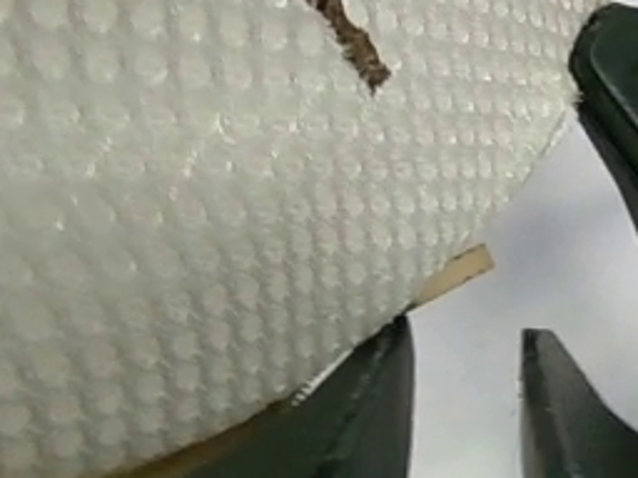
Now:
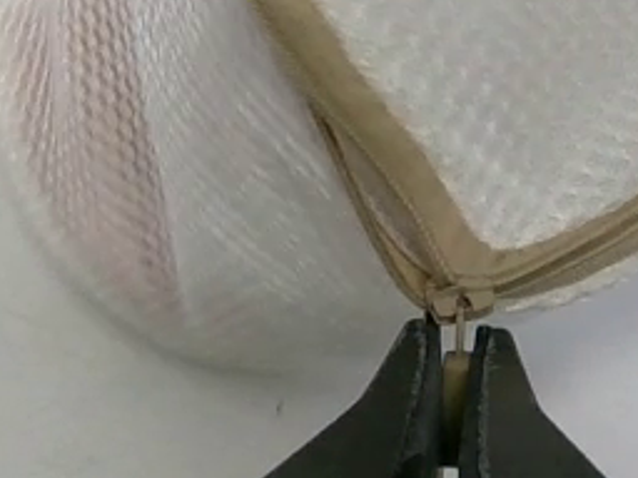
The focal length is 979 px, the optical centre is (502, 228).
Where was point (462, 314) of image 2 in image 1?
moved
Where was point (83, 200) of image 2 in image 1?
out of view
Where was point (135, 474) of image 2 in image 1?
out of view
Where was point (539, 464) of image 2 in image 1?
on the gripper
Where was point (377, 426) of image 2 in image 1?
on the gripper
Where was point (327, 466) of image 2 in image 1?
on the gripper
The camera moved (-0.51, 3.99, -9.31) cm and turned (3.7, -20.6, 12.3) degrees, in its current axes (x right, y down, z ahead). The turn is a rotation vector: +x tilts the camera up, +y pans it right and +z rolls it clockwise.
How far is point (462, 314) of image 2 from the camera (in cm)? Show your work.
In image 1: it moved, so can't triangulate
Estimated depth ≈ 14.3 cm
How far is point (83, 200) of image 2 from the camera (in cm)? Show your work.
In image 1: out of view, so can't triangulate
Estimated depth ≈ 25.0 cm
